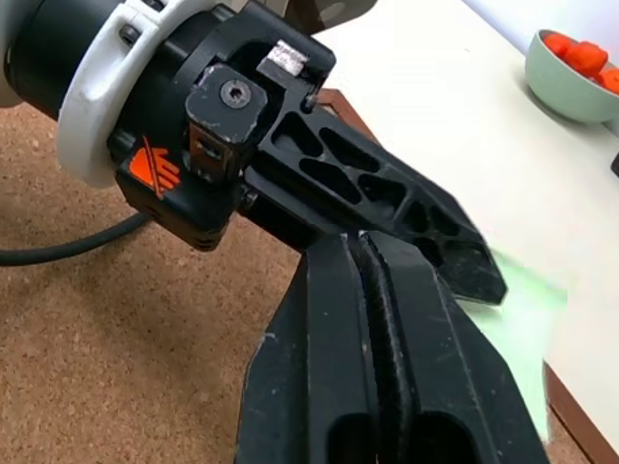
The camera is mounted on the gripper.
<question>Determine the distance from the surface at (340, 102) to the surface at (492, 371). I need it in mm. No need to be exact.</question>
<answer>337 millimeters</answer>
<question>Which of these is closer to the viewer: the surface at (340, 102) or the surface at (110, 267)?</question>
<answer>the surface at (110, 267)</answer>
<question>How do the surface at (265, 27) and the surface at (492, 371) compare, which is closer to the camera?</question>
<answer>the surface at (492, 371)</answer>
